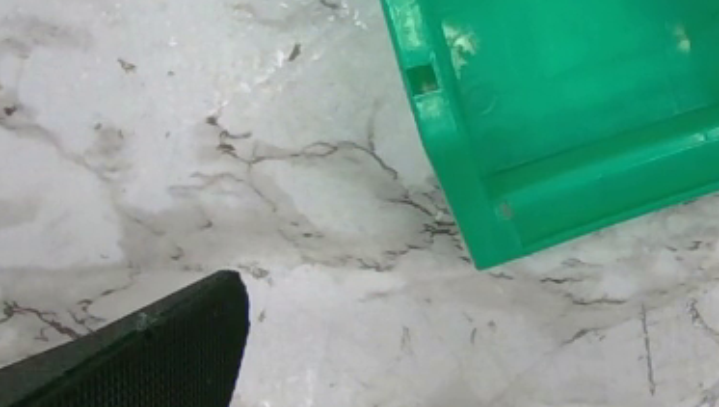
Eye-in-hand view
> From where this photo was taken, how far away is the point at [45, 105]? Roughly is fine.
30 centimeters
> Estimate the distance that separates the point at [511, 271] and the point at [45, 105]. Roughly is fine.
16 centimeters
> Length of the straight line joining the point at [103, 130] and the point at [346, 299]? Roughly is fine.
10 centimeters
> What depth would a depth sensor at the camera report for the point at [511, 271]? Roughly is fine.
28 centimeters
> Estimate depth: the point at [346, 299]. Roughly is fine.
29 centimeters
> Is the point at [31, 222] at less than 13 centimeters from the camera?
No
